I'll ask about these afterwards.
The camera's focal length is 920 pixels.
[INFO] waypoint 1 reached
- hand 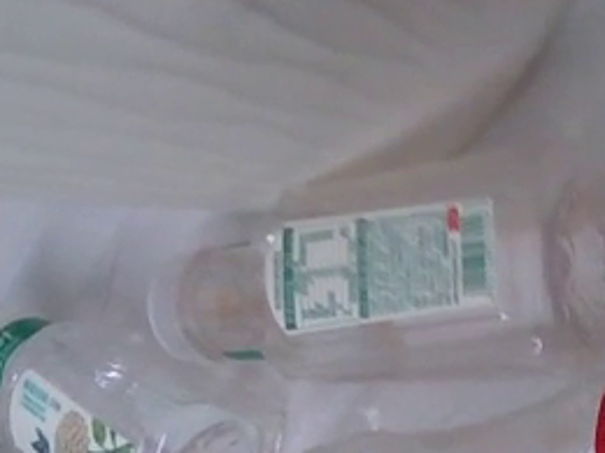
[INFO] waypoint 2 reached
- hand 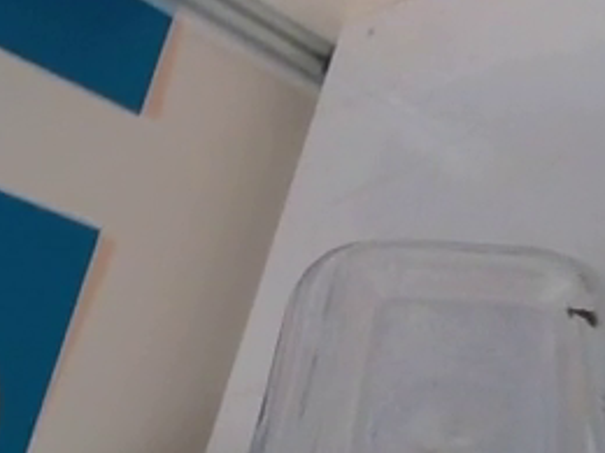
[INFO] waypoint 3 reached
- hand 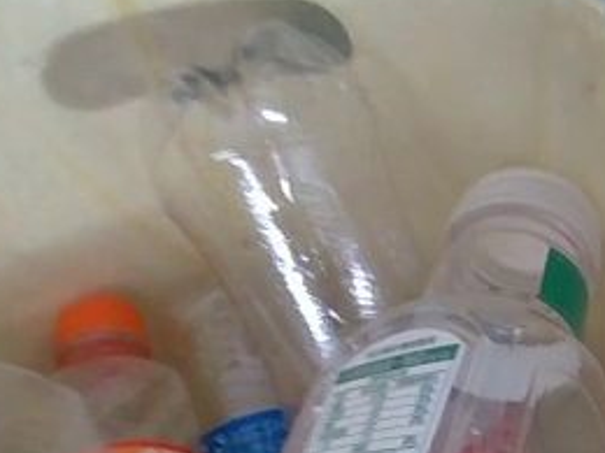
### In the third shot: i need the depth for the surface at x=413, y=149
26.0 cm

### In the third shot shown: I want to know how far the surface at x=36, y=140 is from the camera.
25.4 cm

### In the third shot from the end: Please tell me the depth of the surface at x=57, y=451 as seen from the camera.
33.3 cm

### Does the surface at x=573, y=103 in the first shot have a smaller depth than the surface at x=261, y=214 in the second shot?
yes

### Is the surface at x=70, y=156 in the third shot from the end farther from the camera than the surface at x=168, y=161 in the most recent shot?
no

